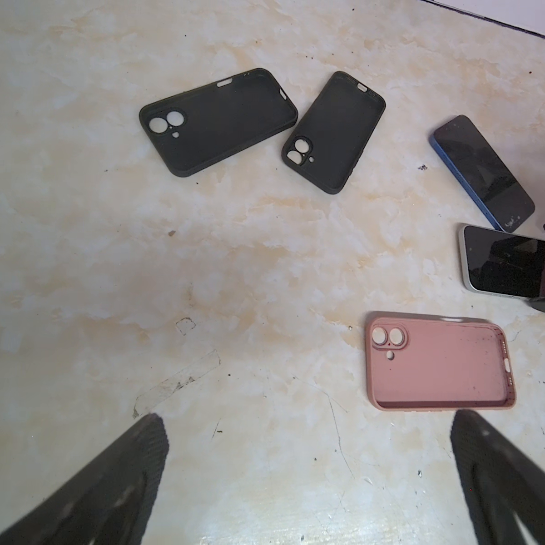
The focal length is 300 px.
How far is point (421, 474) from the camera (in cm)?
25.5
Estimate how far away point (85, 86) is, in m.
0.291
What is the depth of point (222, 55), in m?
0.342
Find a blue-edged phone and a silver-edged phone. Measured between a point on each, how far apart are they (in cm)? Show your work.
Blue-edged phone: at (482, 171), depth ~ 37.1 cm
Silver-edged phone: at (512, 264), depth ~ 33.8 cm
Gap in the image plane ~ 10.6 cm
Depth gap = 37.1 - 33.8 = 3.3 cm
Straight-line distance = sqrt(gap in the image plane**2 + depth gap**2) = sqrt(10.6**2 + 3.3**2) = 11.1 cm
